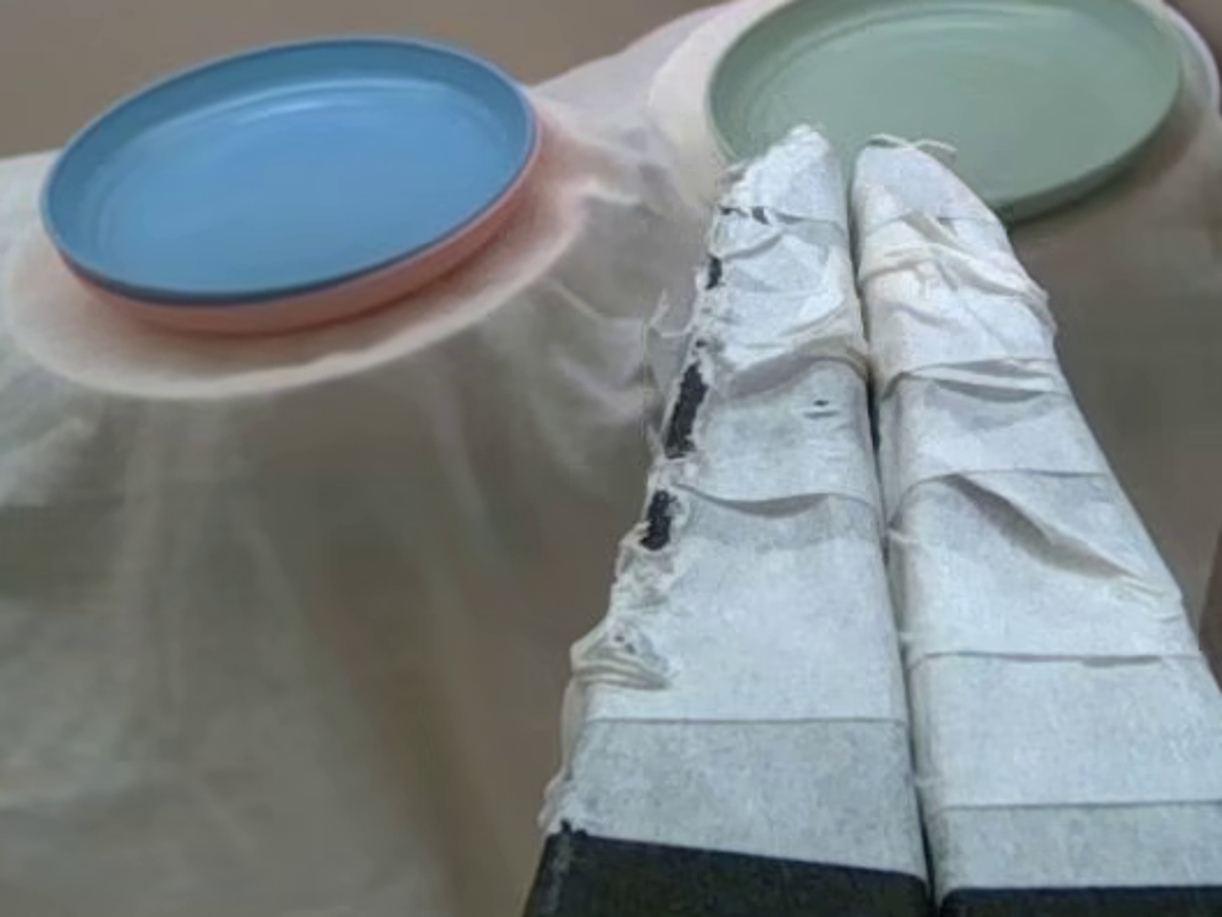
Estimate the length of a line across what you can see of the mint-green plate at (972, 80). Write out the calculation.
Physical size ~ 19.5 cm
Edges: (745, 30), (1161, 123)
Apparent size = sqrt((1161 - 745)**2 + (123 - 30)**2) = 426 px
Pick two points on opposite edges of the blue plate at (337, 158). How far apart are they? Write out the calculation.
Physical size ~ 19.8 cm
Edges: (45, 217), (533, 120)
Apparent size = sqrt((533 - 45)**2 + (217 - 120)**2) = 498 px
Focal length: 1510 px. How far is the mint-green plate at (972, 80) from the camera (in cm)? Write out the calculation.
Distance from the camera = focal length * physical size / apparent size = 1510 * 19.5 / 426 = 69.1 cm
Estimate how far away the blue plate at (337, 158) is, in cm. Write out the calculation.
Distance from the camera = focal length * physical size / apparent size = 1510 * 19.8 / 498 = 60.0 cm
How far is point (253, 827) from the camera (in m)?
0.530
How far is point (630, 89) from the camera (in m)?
0.703
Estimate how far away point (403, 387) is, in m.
0.538
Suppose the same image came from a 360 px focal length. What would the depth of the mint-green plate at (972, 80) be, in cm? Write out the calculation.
Distance from the camera = focal length * physical size / apparent size = 360 * 19.5 / 426 = 16.5 cm
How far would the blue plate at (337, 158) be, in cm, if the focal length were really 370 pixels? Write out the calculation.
Distance from the camera = focal length * physical size / apparent size = 370 * 19.8 / 498 = 14.7 cm
